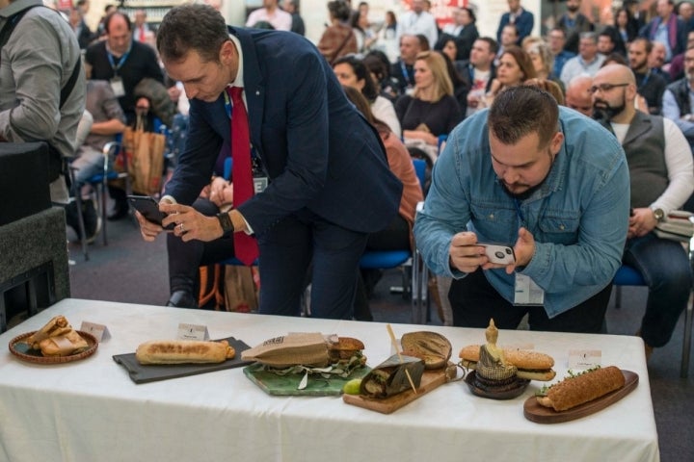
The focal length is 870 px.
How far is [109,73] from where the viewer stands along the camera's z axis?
246 inches

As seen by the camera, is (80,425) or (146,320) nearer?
(80,425)

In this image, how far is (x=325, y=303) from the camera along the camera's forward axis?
2.52 meters

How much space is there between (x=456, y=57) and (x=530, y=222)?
680 centimetres

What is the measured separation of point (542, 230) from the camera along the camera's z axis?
226cm

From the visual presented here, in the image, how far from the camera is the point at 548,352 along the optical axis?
77.9 inches

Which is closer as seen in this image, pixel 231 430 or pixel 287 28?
pixel 231 430

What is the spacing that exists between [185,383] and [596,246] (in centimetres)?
106

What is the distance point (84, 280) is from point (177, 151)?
5.34 ft

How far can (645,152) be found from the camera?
3.50 meters

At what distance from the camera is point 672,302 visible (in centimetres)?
329

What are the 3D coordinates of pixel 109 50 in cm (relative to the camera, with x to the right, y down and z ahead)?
(-172, -131, 632)

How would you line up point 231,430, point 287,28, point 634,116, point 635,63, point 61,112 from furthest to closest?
1. point 287,28
2. point 635,63
3. point 634,116
4. point 61,112
5. point 231,430

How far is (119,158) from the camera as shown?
227 inches

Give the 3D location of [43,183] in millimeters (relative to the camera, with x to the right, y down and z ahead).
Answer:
(-856, -135, 2459)

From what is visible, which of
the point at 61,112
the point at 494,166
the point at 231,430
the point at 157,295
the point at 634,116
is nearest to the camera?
the point at 231,430

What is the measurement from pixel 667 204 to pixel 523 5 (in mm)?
9299

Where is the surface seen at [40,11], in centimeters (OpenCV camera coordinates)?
(-100, -71, 283)

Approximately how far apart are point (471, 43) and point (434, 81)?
372 centimetres

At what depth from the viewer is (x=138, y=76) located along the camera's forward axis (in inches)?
247

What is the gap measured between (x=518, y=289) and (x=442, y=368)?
496mm

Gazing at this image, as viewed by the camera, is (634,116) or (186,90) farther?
(634,116)

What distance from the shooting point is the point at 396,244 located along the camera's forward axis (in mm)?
3529
